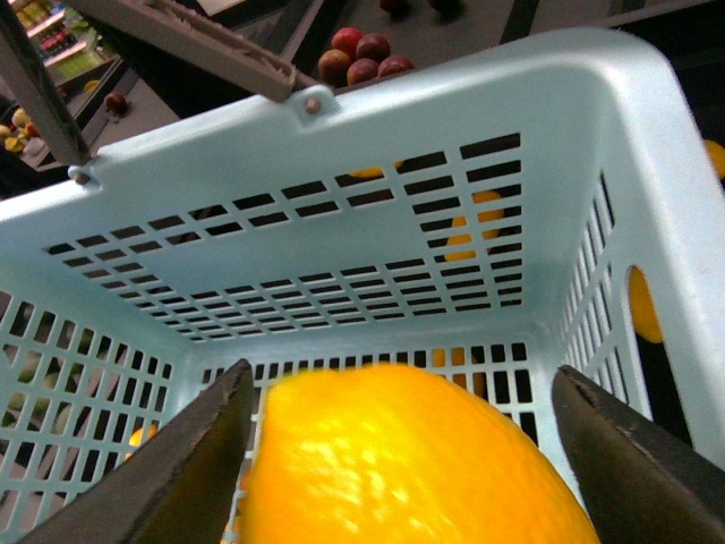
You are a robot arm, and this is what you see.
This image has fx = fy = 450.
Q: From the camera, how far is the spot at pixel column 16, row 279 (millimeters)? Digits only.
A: 277
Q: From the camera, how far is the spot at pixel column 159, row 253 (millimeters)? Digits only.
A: 276
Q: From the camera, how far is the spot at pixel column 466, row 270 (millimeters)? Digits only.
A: 276
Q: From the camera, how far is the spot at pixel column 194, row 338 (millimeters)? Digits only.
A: 382
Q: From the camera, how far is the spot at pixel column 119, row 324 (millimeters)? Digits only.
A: 336
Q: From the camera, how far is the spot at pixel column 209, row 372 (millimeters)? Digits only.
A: 390
